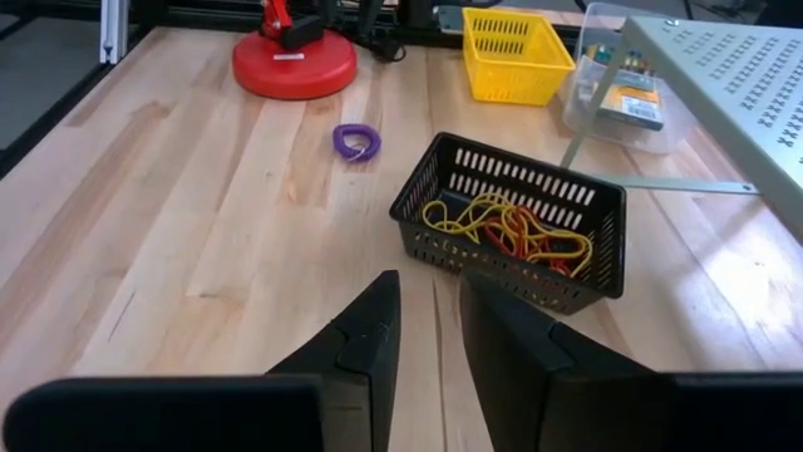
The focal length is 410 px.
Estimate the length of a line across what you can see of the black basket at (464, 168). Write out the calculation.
Actual size ~ 15.5 cm
Opposite edges: (403, 187), (624, 261)
Apparent size = sqrt((624 - 403)**2 + (261 - 187)**2) = 233 px
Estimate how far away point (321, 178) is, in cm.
37.2
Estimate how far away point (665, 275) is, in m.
0.33
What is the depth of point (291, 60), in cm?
46.2
